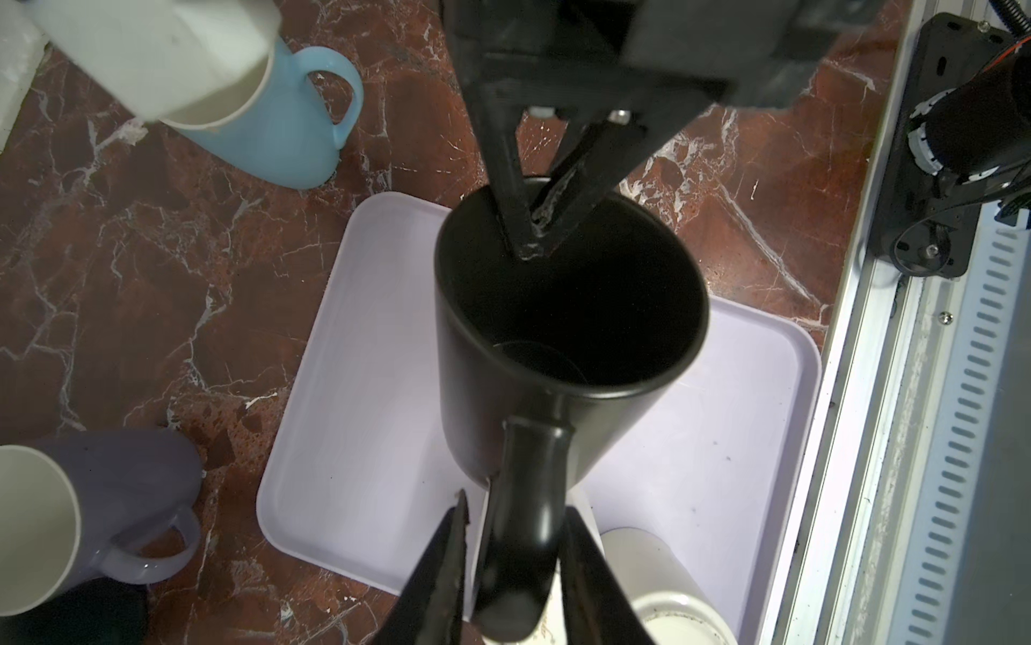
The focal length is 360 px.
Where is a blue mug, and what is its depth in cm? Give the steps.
Location: (262, 124)
Edges: (238, 167), (289, 50)
Size in pixels = sqrt((289 - 238)^2 + (167 - 50)^2) = 128 px
Actual size ≈ 7.8 cm
Distance from the camera = focal length * actual size / size in pixels = 360 * 7.8 / 128 = 21.9 cm
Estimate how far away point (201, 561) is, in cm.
28.2
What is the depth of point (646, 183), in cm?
30.2
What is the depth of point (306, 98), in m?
0.236
